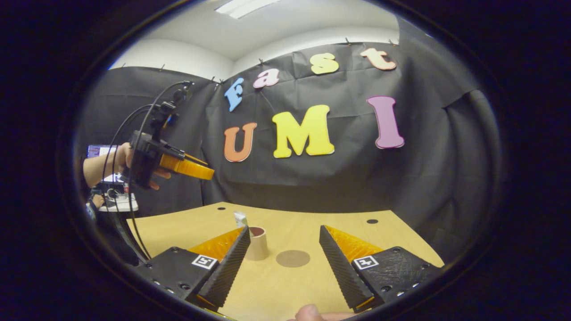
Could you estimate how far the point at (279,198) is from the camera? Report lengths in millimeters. 811 mm.
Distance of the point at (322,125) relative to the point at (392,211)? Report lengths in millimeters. 627 mm.
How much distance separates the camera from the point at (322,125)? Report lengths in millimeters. 713 mm.
